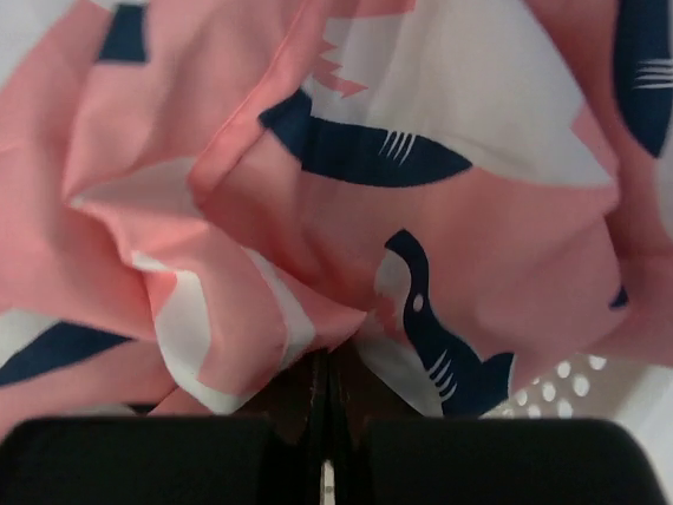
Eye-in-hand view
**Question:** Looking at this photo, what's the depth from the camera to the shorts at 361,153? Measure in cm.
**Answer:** Close to 12.4 cm.

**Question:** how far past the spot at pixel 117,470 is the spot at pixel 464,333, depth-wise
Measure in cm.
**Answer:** Something like 9.3 cm.

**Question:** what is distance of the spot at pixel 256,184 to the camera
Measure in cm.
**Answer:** 12.1 cm, roughly.

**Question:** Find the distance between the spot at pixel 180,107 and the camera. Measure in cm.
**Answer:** It's 12.3 cm away.

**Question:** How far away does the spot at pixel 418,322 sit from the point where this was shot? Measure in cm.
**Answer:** It's roughly 12.0 cm from the lens.

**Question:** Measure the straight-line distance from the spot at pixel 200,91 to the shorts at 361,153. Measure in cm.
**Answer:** About 4.6 cm apart.

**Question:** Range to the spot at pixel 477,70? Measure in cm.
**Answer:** The depth is 12.7 cm.

